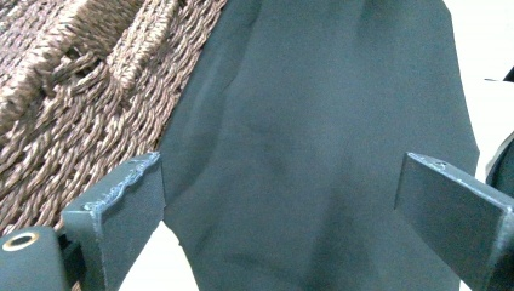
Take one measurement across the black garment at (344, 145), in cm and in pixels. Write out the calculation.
Actual span ≈ 22.3 cm
Edges: (161, 145), (475, 145)
Span in pixels = 475 - 161 = 314 px
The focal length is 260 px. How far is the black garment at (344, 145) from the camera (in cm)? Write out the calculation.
Depth = focal length * actual span / span in pixels = 260 * 22.3 / 314 = 18.5 cm
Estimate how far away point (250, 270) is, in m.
0.156
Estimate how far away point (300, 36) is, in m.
0.215
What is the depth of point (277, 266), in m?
0.155
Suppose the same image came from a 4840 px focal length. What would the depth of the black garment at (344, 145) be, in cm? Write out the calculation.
Depth = focal length * actual span / span in pixels = 4840 * 22.3 / 314 = 343.7 cm
